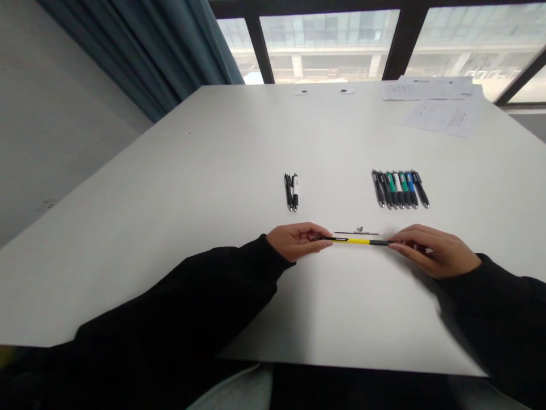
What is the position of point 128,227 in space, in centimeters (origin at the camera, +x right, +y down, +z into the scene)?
(-26.3, 5.7, 41.7)

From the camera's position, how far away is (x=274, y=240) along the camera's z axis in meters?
0.265

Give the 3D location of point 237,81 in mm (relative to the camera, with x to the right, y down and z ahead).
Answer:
(-184, -921, 1071)

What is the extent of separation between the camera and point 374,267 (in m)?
0.263

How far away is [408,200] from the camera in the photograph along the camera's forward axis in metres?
0.317

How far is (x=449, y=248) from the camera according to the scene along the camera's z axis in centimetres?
18.3

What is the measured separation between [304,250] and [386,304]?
161mm

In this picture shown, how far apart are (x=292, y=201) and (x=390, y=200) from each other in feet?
0.687

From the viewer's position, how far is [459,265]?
6.93 inches

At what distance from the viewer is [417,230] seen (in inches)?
8.59

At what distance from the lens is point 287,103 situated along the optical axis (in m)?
0.717

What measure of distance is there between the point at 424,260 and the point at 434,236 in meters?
0.047

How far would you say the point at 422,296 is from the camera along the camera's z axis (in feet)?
0.723

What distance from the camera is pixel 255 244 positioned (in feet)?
0.975

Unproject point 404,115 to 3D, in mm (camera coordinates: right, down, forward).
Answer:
(455, -415, 525)
